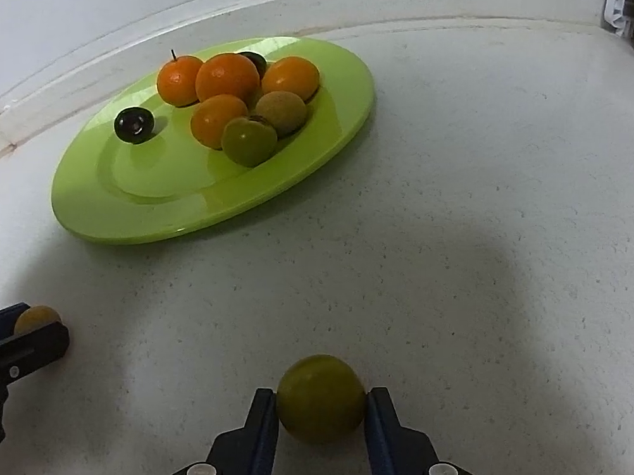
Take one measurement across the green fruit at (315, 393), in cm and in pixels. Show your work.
Real span ≈ 2.6 cm
Edge pixels: (297, 362), (342, 437)
Span in pixels = √((342 − 297)² + (437 − 362)²) = 87 px
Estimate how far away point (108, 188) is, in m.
0.205
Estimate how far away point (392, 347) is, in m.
0.138
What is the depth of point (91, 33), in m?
0.259
